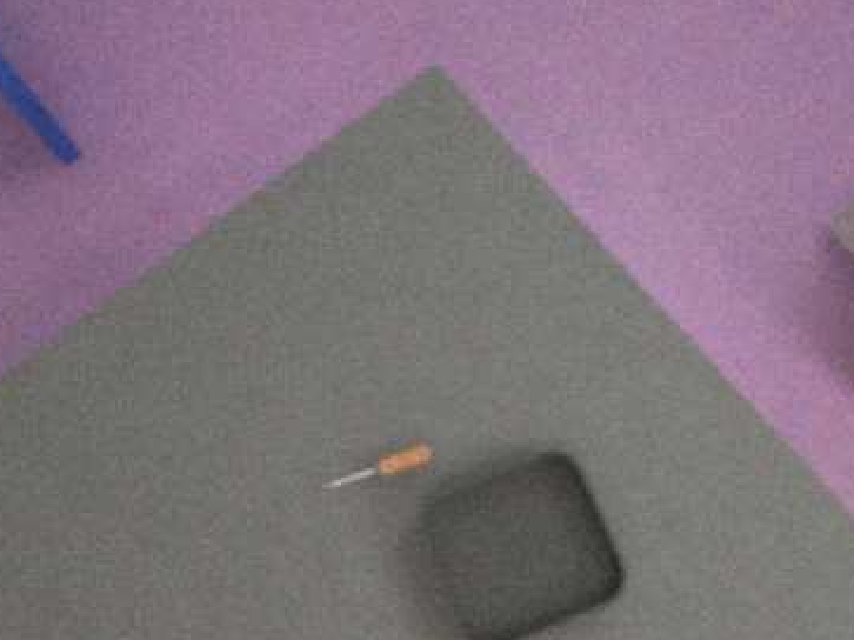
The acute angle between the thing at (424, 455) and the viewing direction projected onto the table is 67 deg.
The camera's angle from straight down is 17 deg.
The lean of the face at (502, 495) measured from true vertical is 90 deg.
